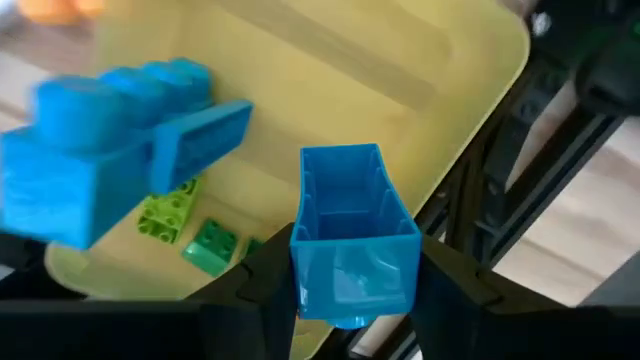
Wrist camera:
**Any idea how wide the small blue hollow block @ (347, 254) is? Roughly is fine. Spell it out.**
Three centimetres

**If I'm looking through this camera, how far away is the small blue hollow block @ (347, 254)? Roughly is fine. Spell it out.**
Eight centimetres

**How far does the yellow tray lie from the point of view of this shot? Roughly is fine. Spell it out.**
Twenty-two centimetres

